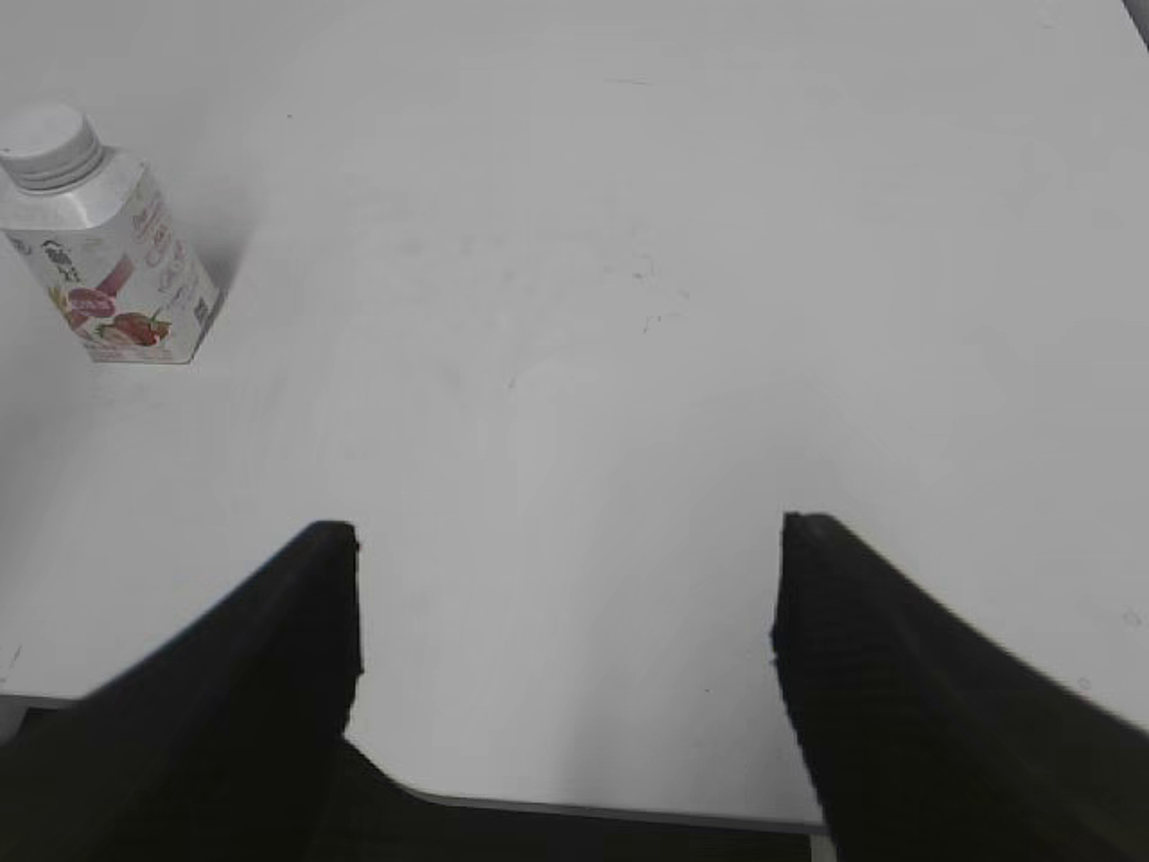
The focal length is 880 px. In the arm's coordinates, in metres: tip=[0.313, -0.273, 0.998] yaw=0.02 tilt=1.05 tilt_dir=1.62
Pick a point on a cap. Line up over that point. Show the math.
Cap: at (49, 144)
Where the gripper would land: (603, 860)
Gap right in the picture ≈ -0.220 m
Gap up in the picture ≈ 0.259 m
Picture right, in the arm's axes = (cos(yaw), sin(yaw)) = (cos(0.02), sin(0.02)) = (1.000, 0.020)
Picture up, in the arm's axes = (-sin(yaw), cos(yaw)) = (-0.020, 1.000)
Move = gap right * picture right + gap up * picture up = -0.220 * (1.000, 0.020) + 0.259 * (-0.020, 1.000) = (-0.225, 0.255) m
New position = tip + move = (0.313, -0.273) + (-0.225, 0.255) = (0.088, -0.018) m
Distance to move = sqrt((-0.225)^2 + 0.255^2) = 0.340 m
Lined up before the move (within 0.02 m)? 0.340 >= 0.02, so no
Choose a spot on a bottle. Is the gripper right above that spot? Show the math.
Bottle: at (85, 219)
Where the gripper would land: (603, 860)
Gap right in the picture ≈ -0.211 m
Gap up in the picture ≈ 0.241 m
Picture right, in the arm's axes = (cos(yaw), sin(yaw)) = (cos(0.02), sin(0.02)) = (1.000, 0.020)
Picture up, in the arm's axes = (-sin(yaw), cos(yaw)) = (-0.020, 1.000)
Move = gap right * picture right + gap up * picture up = -0.211 * (1.000, 0.020) + 0.241 * (-0.020, 1.000) = (-0.216, 0.237) m
New position = tip + move = (0.313, -0.273) + (-0.216, 0.237) = (0.097, -0.036) m
Distance to move = sqrt((-0.216)^2 + 0.237^2) = 0.321 m
Lined up (within 0.02 m)? 0.321 >= 0.02, so no
